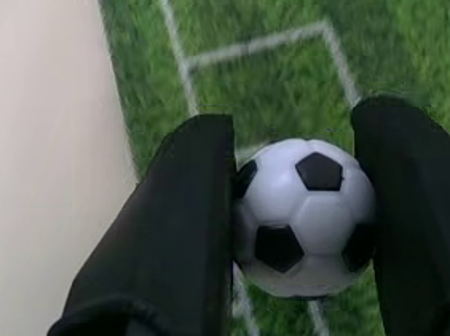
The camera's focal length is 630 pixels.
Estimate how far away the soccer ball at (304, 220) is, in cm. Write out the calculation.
Actual span ≈ 2.1 cm
Opposite edges: (304, 139), (304, 298)
Span in the image = 298 - 139 = 159 px
Depth = focal length * actual span / span in the image = 630 * 2.1 / 159 = 8.3 cm
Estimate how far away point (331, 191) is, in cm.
8.2
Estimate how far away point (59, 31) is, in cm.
14.3
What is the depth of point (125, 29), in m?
0.140
